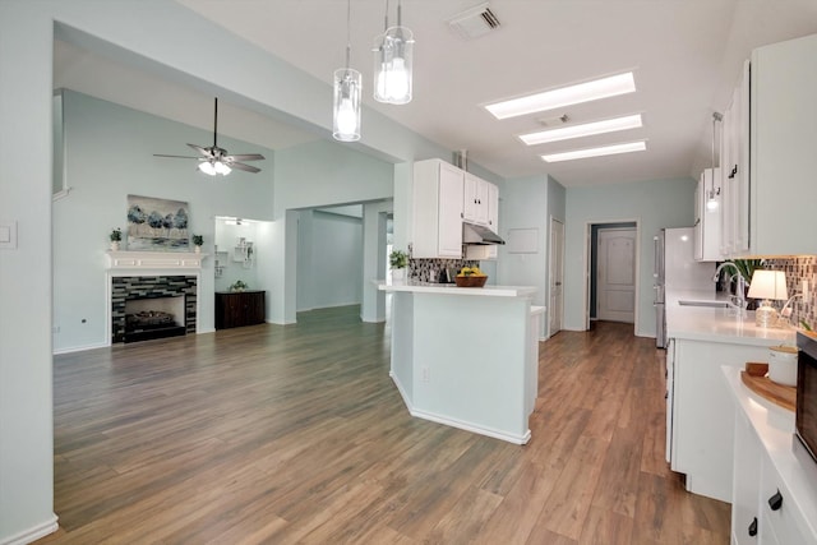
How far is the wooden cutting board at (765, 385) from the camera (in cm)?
142.2
